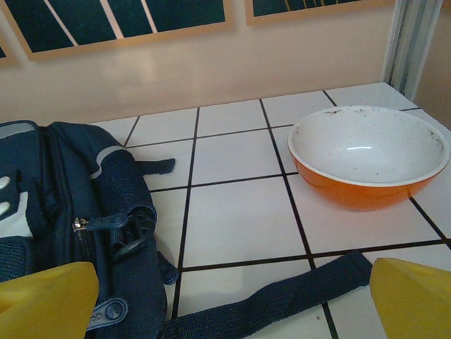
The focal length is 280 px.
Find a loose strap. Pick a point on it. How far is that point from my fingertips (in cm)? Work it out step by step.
Where the fingertips would meet: pixel (231, 275), depth: about 9.3 cm
Loose strap: pixel (271, 300), depth: about 17.8 cm
Ahead = object depth - fingertip depth = 17.8 - 9.3 = 8.5 cm
Right of the fingertips: about 2.8 cm
Down from the fingertips: about 4.8 cm
Total distance = sqrt(ahead^2 + right^2 + down^2) = sqrt(8.5^2 + 2.8^2 + 4.8^2) = 10.2 cm
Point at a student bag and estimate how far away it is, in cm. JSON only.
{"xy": [63, 183], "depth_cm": 24.3}
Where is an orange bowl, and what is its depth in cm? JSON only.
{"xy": [366, 152], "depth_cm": 25.8}
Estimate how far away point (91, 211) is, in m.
0.22
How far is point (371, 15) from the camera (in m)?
0.41
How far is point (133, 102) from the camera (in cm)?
48.3
